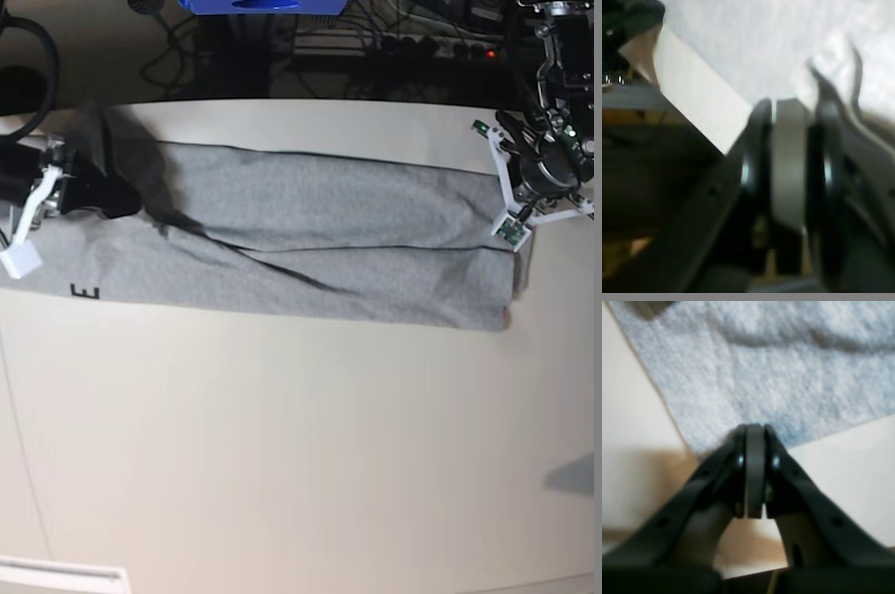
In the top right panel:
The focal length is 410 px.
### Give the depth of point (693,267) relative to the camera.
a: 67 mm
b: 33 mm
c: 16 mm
a

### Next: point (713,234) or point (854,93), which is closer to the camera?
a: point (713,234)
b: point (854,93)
a

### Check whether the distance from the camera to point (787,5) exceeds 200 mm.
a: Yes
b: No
a

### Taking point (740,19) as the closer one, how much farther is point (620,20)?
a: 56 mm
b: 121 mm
b

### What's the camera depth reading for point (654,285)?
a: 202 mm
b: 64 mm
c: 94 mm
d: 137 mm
b

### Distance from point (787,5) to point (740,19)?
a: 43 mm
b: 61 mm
b

